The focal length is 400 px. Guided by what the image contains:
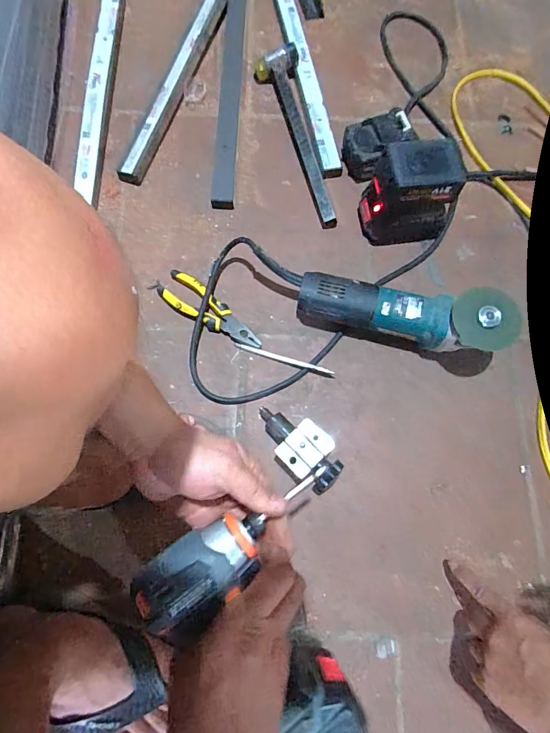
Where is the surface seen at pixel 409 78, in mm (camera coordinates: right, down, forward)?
(249, -534, 736)

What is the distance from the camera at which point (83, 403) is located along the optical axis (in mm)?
171

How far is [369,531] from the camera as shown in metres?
0.533

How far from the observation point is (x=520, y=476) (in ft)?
1.802

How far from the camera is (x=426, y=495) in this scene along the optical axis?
546 mm

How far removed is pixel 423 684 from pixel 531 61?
3.489 feet

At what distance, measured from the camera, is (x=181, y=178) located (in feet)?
2.164

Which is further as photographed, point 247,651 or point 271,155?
point 271,155

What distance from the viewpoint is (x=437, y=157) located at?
1.771ft

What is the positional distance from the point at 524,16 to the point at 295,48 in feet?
1.634

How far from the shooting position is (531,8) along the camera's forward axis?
31.66 inches

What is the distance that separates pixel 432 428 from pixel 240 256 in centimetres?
38.5

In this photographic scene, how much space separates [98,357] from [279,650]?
28.0cm

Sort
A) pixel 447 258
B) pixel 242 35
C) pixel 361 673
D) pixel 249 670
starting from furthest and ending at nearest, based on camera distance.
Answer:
pixel 242 35 > pixel 447 258 > pixel 361 673 > pixel 249 670

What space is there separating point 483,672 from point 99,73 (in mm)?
1023

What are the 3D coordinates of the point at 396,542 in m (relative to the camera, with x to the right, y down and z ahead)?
(0.162, 0.236, 0.531)

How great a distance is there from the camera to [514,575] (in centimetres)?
51.9

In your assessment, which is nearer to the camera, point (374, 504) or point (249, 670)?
point (249, 670)

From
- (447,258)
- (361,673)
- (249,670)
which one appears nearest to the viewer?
(249,670)

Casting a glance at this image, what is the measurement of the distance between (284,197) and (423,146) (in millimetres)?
224

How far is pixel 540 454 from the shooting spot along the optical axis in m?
0.558

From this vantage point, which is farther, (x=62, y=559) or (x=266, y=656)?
(x=62, y=559)

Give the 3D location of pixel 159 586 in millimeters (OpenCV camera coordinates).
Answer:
(-89, 169, 306)
